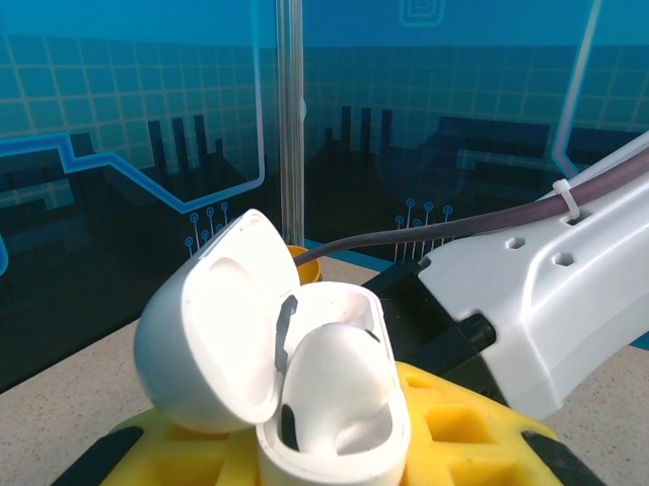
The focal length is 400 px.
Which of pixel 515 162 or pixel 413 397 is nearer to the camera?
pixel 413 397

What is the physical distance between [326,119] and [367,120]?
0.306ft

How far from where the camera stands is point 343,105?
0.77 meters

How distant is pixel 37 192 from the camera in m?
0.48

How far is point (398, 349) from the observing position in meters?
0.14

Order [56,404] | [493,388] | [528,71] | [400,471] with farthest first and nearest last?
1. [528,71]
2. [56,404]
3. [493,388]
4. [400,471]

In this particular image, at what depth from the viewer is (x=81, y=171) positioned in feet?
1.69

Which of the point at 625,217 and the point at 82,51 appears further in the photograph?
the point at 82,51

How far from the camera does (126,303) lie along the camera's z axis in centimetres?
61.5

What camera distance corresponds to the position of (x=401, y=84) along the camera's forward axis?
699 millimetres

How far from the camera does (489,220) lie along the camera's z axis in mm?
155

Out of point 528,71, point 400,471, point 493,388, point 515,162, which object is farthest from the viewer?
point 515,162

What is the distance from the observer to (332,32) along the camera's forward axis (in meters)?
0.73

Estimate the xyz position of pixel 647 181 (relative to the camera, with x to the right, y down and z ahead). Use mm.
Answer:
(113, -21, 136)

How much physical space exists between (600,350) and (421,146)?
2.046 ft

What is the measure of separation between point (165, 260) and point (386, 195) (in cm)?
43.0

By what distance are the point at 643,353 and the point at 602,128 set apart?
330mm

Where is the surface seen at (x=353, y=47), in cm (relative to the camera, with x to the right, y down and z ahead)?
(5.3, -35.9, 72.2)

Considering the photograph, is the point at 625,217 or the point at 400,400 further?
the point at 625,217

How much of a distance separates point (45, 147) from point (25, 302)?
0.20 m

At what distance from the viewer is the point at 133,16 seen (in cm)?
52.7

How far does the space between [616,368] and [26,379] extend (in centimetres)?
78.9

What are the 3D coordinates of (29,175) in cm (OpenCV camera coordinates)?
(-35.2, -8.0, 46.7)
